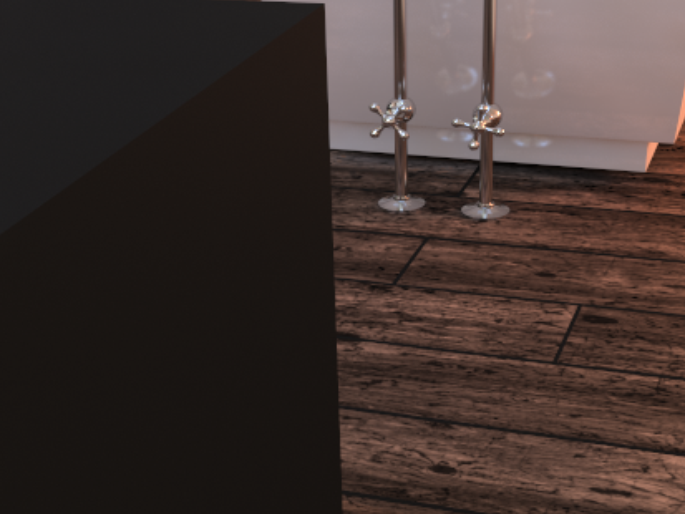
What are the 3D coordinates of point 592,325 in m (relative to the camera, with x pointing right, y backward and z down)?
(0.38, -2.24, 0.10)

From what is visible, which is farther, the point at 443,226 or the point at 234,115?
the point at 443,226

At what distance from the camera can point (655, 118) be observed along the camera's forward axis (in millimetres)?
2695

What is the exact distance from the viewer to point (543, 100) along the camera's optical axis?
8.97ft

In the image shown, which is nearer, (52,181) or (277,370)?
(52,181)

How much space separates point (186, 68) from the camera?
0.74 metres

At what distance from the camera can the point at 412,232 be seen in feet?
8.55

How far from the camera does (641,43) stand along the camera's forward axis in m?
2.59

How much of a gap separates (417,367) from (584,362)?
240 mm

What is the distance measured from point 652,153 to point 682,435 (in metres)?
1.04

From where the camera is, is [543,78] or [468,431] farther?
[543,78]

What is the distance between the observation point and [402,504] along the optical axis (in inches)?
70.6

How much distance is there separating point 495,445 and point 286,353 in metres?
1.10

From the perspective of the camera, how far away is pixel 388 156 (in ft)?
9.81

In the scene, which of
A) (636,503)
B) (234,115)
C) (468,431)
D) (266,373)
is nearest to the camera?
(234,115)

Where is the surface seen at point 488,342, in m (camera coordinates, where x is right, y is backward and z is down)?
(0.22, -2.20, 0.13)

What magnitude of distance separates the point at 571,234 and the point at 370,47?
0.52m

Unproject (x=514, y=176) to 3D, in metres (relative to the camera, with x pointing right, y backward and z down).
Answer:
(0.33, -2.86, -0.15)

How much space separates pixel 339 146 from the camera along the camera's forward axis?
117 inches

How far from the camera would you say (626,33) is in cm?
258

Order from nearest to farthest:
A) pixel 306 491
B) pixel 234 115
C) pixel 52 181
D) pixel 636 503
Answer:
pixel 52 181 → pixel 234 115 → pixel 306 491 → pixel 636 503

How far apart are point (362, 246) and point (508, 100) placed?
433 mm

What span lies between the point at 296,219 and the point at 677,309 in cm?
154
